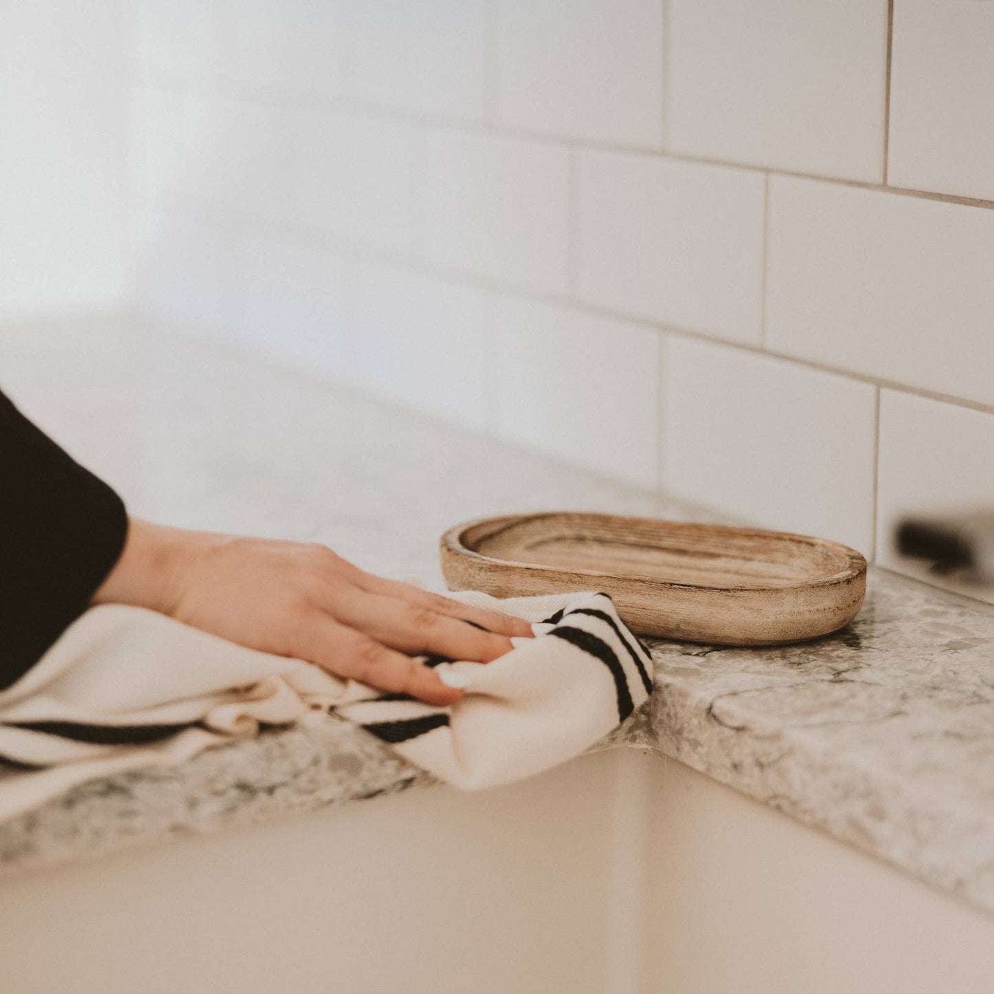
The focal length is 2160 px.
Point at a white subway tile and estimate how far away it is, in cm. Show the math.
Location: (768, 441)
Opposite edges: (663, 377), (871, 501)
Size in pixels = sqrt((871 - 663)^2 + (501 - 377)^2) = 242 px
Physical size: about 11.4 cm
Depth = focal length * physical size / size in pixels = 2160 * 11.4 / 242 = 101.8 cm
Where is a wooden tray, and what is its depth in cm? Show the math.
Location: (665, 574)
Opposite edges: (441, 545), (862, 598)
Size in pixels = sqrt((862 - 441)^2 + (598 - 545)^2) = 424 px
Physical size: about 18.0 cm
Depth = focal length * physical size / size in pixels = 2160 * 18.0 / 424 = 91.7 cm
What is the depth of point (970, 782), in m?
0.75
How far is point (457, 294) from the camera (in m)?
1.24
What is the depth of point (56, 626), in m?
0.78
